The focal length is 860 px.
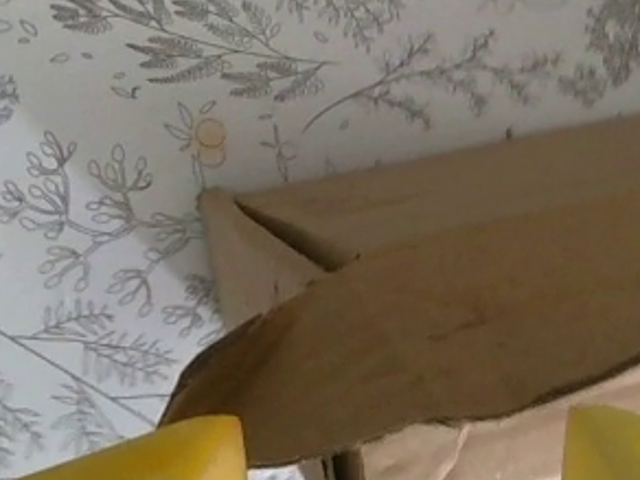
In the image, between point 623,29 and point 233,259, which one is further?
point 623,29

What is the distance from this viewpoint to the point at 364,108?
0.324m

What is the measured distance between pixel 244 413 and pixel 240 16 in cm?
20.9

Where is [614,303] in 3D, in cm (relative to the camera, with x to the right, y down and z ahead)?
(4.8, 1.0, 13.9)

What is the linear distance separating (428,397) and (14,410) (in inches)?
8.73

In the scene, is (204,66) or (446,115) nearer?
(204,66)

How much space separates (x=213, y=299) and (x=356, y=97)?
9.1 cm

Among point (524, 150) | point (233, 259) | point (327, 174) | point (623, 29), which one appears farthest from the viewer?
point (623, 29)

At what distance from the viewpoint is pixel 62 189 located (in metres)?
0.302

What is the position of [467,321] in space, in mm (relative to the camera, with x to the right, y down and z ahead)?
(24, 13, 137)

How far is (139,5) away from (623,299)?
8.59 inches

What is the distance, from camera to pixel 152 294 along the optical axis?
1.029ft

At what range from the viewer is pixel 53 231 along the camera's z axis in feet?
0.995

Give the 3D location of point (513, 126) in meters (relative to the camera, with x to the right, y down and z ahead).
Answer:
(0.079, -0.046, 0.340)

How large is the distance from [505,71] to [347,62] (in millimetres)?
66

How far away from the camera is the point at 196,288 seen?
1.039ft

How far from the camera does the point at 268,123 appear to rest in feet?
1.037

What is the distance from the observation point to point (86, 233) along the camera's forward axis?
30.6cm

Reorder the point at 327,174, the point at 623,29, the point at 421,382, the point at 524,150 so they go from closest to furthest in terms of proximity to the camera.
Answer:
1. the point at 421,382
2. the point at 524,150
3. the point at 327,174
4. the point at 623,29

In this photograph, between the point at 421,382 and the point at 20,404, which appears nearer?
the point at 421,382

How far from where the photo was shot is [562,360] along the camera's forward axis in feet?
0.420

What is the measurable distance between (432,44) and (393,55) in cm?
1.7

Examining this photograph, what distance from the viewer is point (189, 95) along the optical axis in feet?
1.012
